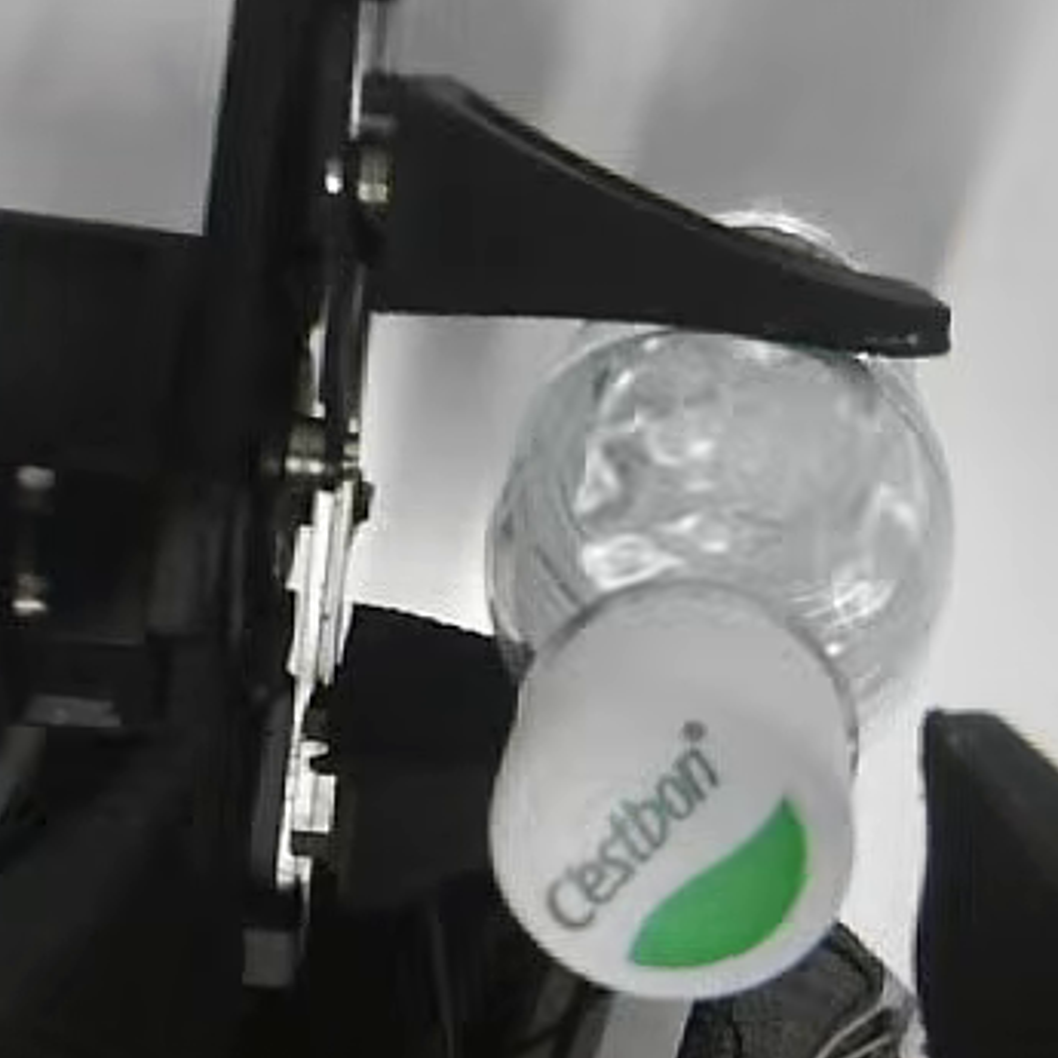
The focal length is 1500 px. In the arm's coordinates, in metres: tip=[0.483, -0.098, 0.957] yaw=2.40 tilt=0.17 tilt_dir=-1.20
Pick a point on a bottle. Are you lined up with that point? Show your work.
Bottle: pixel (725, 501)
Spot straight below the gripper: (583, 821)
Error right in the picture ≈ 0.008 m
Error up in the picture ≈ 0.006 m
Picture right, in the arm's axes = (cos(yaw), sin(yaw)) = (cos(2.40), sin(2.40)) = (-0.737, 0.675)
Picture up, in the arm's axes = (-sin(yaw), cos(yaw)) = (-0.675, -0.737)
Move = error right * picture right + error up * picture up = 0.008 * (-0.737, 0.675) + 0.006 * (-0.675, -0.737) = (-0.010, 0.001) m
Target = tip + move = (0.483, -0.098) + (-0.010, 0.001) = (0.473, -0.097) m
Distance to move = sqrt((-0.010)^2 + 0.001^2) = 0.010 m
Lined up (within 0.02 m)? 0.010 < 0.02, so yes
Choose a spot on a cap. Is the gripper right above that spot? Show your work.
Cap: pixel (679, 805)
Spot straight below the gripper: (583, 821)
Error right in the picture ≈ 0.008 m
Error up in the picture ≈ 0.002 m
Picture right, in the arm's axes = (cos(yaw), sin(yaw)) = (cos(2.40), sin(2.40)) = (-0.737, 0.675)
Picture up, in the arm's axes = (-sin(yaw), cos(yaw)) = (-0.675, -0.737)
Move = error right * picture right + error up * picture up = 0.008 * (-0.737, 0.675) + 0.002 * (-0.675, -0.737) = (-0.007, 0.004) m
Target = tip + move = (0.483, -0.098) + (-0.007, 0.004) = (0.476, -0.094) m
Distance to move = sqrt((-0.007)^2 + 0.004^2) = 0.008 m
Lined up (within 0.02 m)? 0.008 < 0.02, so yes
